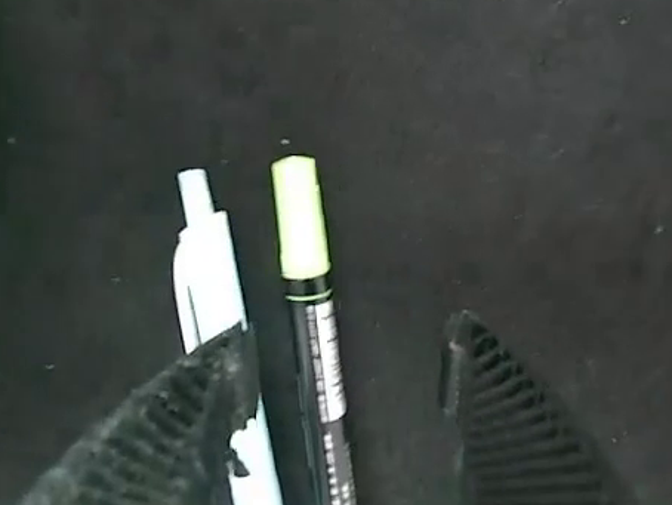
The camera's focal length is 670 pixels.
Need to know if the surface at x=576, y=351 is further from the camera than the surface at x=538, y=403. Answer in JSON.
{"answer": true}
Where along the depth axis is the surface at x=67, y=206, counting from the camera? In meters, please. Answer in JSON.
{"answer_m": 0.152}
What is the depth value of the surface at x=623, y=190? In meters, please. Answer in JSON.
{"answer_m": 0.160}
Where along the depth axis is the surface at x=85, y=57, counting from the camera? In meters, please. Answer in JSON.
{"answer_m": 0.145}
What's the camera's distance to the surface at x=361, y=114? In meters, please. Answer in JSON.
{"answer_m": 0.152}
